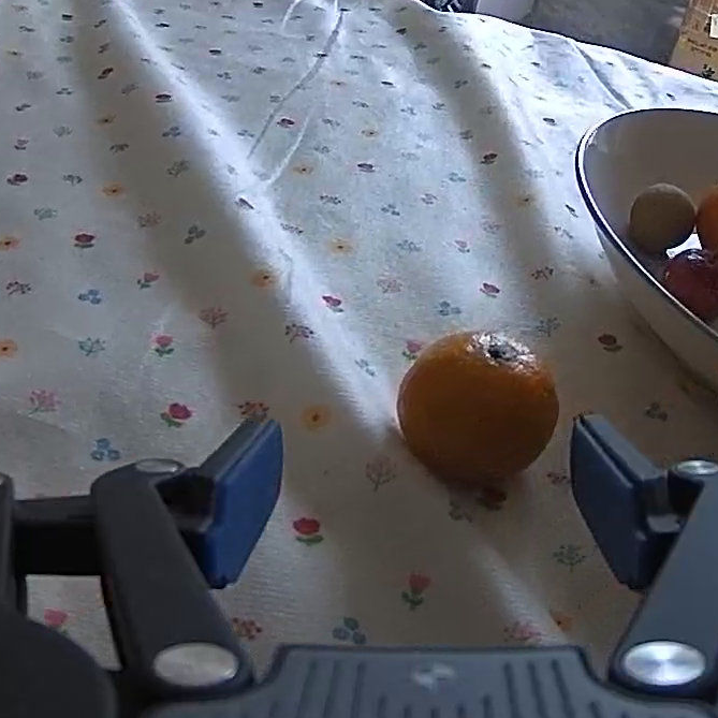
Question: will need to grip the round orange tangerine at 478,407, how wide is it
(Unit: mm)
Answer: approximately 38 mm

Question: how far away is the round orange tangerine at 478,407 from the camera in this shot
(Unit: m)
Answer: approximately 0.185 m

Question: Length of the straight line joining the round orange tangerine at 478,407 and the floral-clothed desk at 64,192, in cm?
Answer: approximately 16.7 cm

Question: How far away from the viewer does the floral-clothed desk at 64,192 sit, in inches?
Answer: approximately 10.2 in

